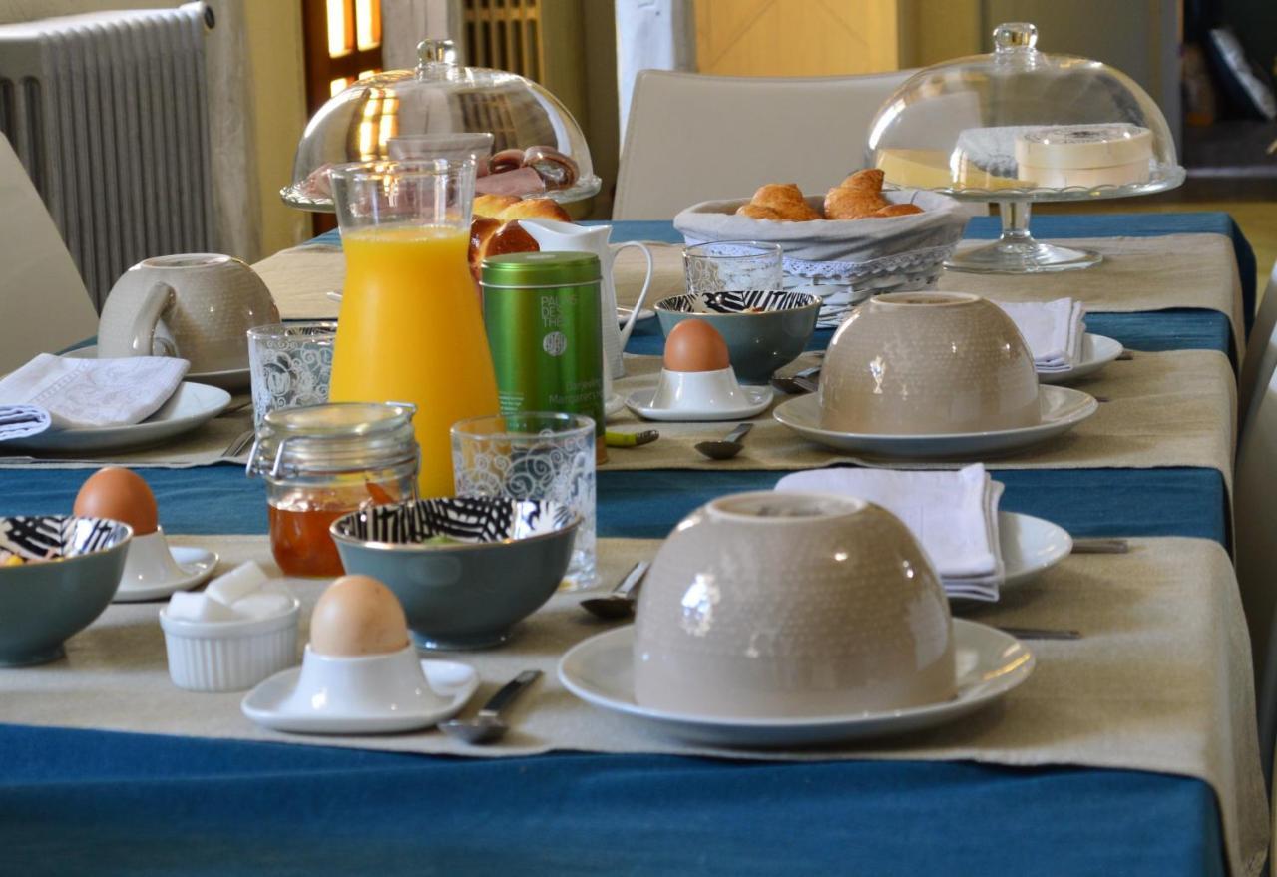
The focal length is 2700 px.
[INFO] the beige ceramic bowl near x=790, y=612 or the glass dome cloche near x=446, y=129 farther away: The glass dome cloche
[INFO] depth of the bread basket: 2.0 m
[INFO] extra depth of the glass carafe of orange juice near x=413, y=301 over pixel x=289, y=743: 0.3 m
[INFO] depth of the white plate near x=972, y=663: 1.3 m
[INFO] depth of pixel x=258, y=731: 1.3 m
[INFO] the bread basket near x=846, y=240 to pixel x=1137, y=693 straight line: 0.8 m
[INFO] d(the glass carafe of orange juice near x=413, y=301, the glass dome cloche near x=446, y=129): 1.1 m
